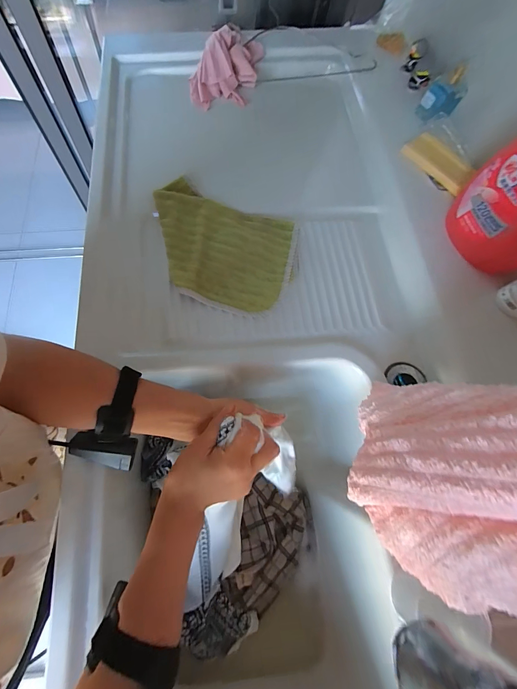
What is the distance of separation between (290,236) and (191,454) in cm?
35.5

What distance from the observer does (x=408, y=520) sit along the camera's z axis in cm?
31.8

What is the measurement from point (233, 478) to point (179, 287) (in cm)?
25.9

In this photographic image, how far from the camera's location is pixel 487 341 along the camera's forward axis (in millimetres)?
516

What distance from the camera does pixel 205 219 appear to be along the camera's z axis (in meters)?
0.482

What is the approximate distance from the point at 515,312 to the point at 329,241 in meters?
0.271

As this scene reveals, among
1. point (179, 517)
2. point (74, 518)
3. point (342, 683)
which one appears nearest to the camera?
point (179, 517)

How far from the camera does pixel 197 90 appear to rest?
0.557 metres

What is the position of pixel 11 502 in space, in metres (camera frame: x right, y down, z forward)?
(-0.199, 0.123, 0.243)

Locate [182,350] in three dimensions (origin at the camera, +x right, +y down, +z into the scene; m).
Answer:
(-0.112, 0.004, 0.437)

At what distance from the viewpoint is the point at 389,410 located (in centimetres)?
38.1

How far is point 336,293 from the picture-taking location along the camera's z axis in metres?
0.585

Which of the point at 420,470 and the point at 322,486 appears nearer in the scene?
the point at 420,470

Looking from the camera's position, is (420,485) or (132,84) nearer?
(420,485)

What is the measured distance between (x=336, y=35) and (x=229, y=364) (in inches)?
29.02

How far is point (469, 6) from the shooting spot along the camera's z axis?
555mm

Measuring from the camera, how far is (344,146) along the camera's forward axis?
2.387 feet

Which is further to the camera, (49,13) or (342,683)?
(49,13)

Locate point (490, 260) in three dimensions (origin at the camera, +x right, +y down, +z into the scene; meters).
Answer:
(0.329, -0.129, 0.504)

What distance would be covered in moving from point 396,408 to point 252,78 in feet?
2.110

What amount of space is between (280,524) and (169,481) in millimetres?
296

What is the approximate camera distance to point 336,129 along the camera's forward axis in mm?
696

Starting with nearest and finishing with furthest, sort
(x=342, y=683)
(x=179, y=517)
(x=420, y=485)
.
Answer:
(x=420, y=485), (x=179, y=517), (x=342, y=683)
